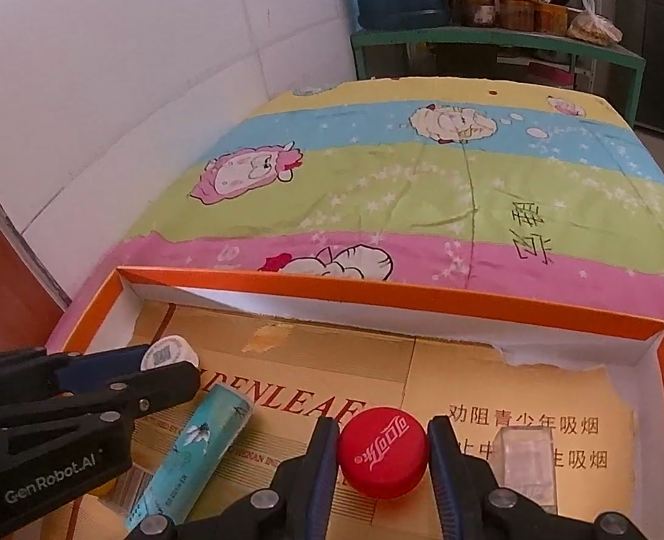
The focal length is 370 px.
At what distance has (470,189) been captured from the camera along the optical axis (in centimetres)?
24.8

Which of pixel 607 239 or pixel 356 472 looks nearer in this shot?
pixel 356 472

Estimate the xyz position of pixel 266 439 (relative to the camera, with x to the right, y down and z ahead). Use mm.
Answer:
(-29, 70, 144)

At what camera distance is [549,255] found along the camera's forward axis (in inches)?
7.42

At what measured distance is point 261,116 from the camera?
1.544 ft

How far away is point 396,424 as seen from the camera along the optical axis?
0.359 feet

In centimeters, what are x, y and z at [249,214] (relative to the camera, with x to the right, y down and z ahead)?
(-6.3, -4.4, 28.0)

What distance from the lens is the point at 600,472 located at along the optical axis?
9.8cm

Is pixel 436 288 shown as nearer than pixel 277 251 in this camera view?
Yes

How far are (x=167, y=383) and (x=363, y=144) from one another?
0.26 meters

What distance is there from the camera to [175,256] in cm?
26.3

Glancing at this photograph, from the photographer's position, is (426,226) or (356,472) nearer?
(356,472)

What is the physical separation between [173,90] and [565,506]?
0.50 m

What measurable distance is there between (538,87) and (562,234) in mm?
346

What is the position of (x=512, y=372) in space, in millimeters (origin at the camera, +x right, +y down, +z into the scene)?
(76, 42, 140)

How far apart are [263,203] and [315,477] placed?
234mm

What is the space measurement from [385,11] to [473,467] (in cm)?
111.6

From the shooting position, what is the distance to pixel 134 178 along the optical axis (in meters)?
0.34

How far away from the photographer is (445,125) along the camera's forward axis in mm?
334

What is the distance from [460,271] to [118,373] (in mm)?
187

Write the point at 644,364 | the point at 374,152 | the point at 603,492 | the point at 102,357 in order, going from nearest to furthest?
the point at 603,492 < the point at 644,364 < the point at 102,357 < the point at 374,152

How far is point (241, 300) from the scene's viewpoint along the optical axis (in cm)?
19.1

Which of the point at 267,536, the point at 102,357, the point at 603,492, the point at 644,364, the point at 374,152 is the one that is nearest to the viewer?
the point at 267,536
